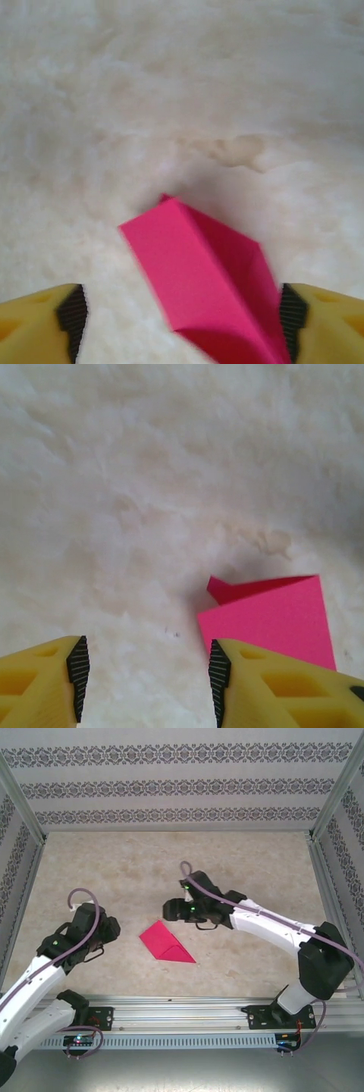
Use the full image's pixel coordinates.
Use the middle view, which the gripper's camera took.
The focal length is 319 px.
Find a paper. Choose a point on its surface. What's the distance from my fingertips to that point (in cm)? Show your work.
Where the fingertips would meet: pixel (149, 652), depth: about 9.4 cm
Paper: pixel (273, 614), depth: about 22.4 cm
Forward = object depth - fingertip depth = 22.4 - 9.4 = 13.0 cm
Right of the fingertips: about 8.9 cm
Down from the fingertips: about 2.1 cm
Total distance = sqrt(forward^2 + right^2 + down^2) = sqrt(13.0^2 + 8.9^2 + 2.1^2) = 15.9 cm
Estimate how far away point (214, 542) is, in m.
0.273
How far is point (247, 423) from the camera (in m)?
0.309
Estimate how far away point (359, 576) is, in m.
0.323
